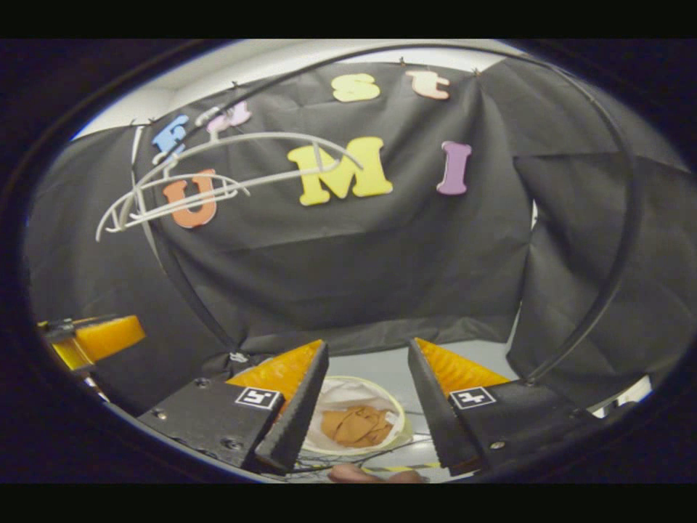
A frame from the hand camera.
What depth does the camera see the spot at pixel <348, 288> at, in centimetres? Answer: 117.4 centimetres
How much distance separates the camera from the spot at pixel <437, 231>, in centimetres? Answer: 100.4 centimetres
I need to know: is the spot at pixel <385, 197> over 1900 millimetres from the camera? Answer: no
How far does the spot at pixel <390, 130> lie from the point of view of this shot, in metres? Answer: 0.826 metres
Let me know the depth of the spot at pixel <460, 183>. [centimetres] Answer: 89.6 centimetres
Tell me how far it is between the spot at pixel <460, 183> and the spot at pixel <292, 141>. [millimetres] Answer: 728 millimetres
